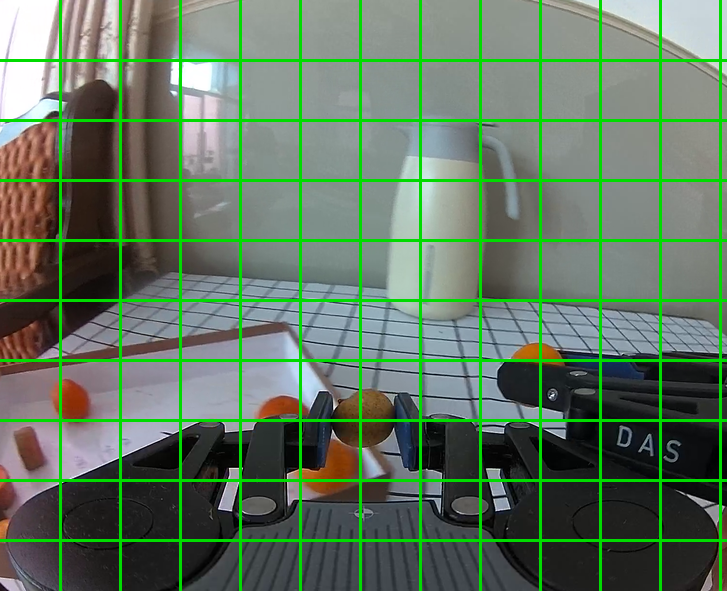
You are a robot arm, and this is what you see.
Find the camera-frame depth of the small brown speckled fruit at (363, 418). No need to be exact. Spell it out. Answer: Thirteen centimetres.
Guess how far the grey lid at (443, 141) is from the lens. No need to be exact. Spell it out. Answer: Forty-two centimetres.
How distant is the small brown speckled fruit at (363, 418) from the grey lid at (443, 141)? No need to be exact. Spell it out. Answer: Thirty-nine centimetres.
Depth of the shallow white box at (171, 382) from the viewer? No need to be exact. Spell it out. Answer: Thirty-two centimetres.
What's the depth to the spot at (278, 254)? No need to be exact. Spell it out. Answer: Sixty-four centimetres.
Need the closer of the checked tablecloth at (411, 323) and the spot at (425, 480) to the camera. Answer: The spot at (425, 480).
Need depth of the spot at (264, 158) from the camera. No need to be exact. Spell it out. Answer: Fifty-eight centimetres.
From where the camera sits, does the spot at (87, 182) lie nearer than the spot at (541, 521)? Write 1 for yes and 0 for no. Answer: 0
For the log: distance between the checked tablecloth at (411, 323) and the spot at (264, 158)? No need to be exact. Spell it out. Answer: Thirty-eight centimetres.
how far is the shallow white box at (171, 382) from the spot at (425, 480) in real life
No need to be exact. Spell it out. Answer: Twenty-five centimetres.
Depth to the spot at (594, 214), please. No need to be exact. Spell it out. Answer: Fifty-four centimetres.
